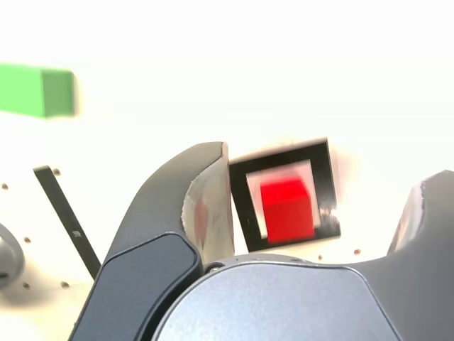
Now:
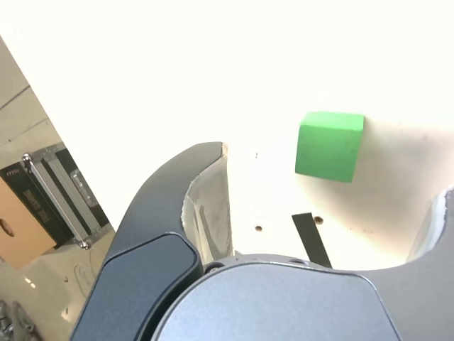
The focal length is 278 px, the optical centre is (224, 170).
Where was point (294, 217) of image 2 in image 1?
[35, 171]
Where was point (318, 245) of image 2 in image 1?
[61, 198]
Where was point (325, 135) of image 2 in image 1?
[13, 74]
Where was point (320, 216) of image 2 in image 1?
[57, 168]
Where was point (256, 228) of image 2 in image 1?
[2, 187]
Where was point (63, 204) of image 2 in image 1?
out of view
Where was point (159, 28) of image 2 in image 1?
out of view
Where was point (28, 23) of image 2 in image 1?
out of view
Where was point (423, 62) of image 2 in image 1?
[104, 29]
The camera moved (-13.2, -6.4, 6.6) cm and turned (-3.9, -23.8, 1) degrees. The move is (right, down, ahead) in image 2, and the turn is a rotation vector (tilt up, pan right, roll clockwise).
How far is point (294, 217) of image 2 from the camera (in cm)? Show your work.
Match in image 1: (35, 171)
Lens distortion: small
Corrected for the turn = (35, 171) rotated by (3.9, 23.8, -1) degrees = (173, 155)
Disparity in x = 173 - 294 = -121 px
Pixels from centre = 173 - 224 = -51 px
Depth = (focal length · move right - pixels from centre · move ahead) / disparity = (278 · (-13.2) - (-51) · 6.6) / (-121) = (-3669.6 - (-336.6)) / (-121) = -3333 / (-121) = 27.5 cm
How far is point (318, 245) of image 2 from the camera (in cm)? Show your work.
Match in image 1: (61, 198)
Lens distortion: small
Corrected for the turn = (61, 198) rotated by (3.9, 23.8, -1) degrees = (193, 178)
Disparity in x = 193 - 318 = -125 px
Pixels from centre = 193 - 224 = -31 px
Depth = (focal length · move right - pixels from centre · move ahead) / disparity = (278 · (-13.2) - (-31) · 6.6) / (-125) = (-3669.6 - (-204.6)) / (-125) = -3465 / (-125) = 27.7 cm
